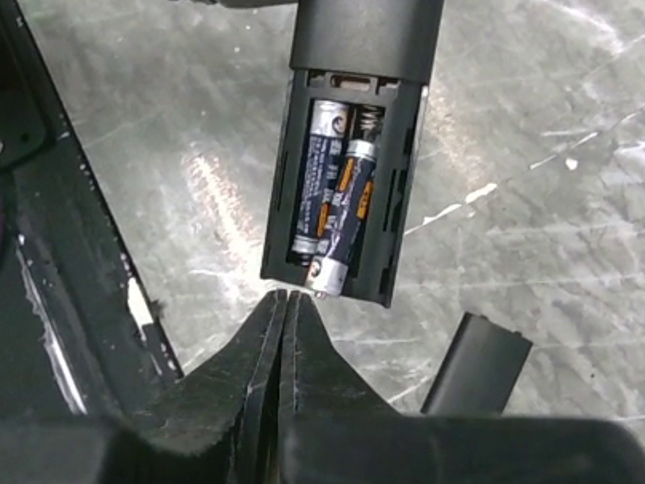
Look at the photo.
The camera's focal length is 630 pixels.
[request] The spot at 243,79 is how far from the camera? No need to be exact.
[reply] 0.38m
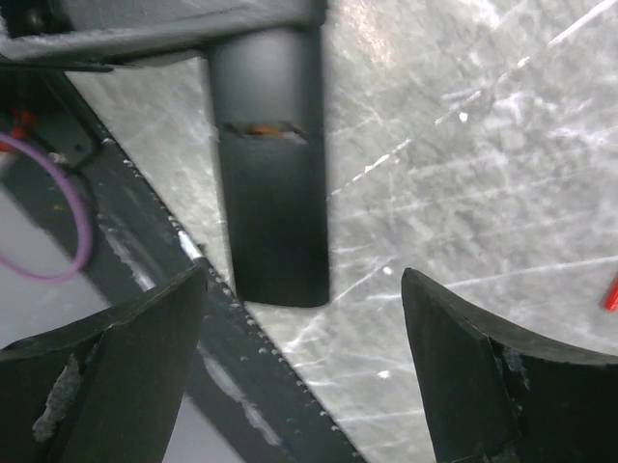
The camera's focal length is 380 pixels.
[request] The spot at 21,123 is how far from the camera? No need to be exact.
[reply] 0.34m
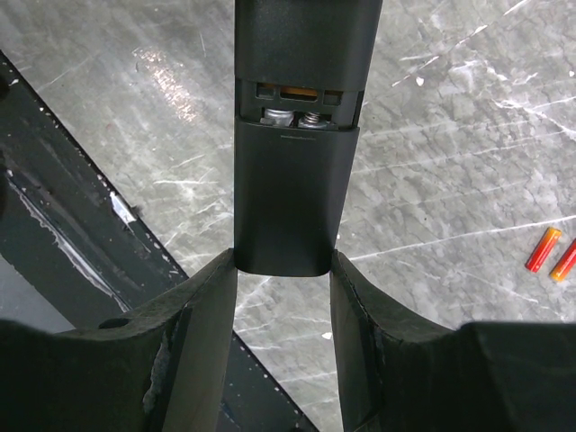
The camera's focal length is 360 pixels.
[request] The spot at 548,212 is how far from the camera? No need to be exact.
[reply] 0.32m
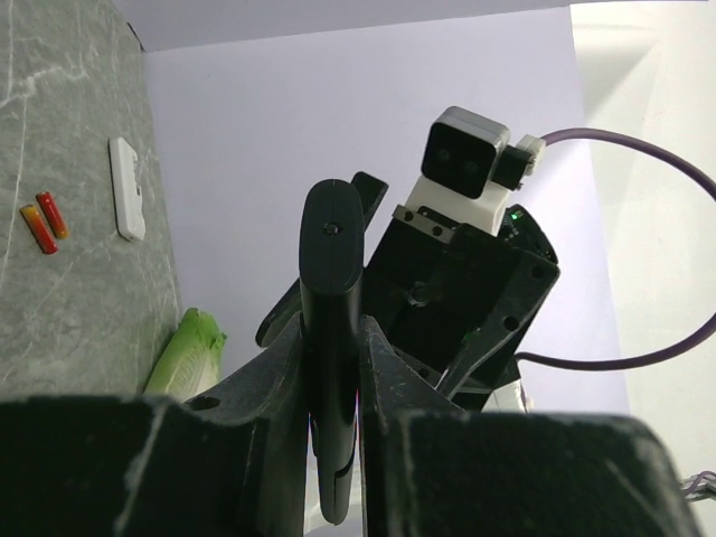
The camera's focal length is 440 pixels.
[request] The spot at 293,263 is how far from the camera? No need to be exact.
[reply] 0.82m
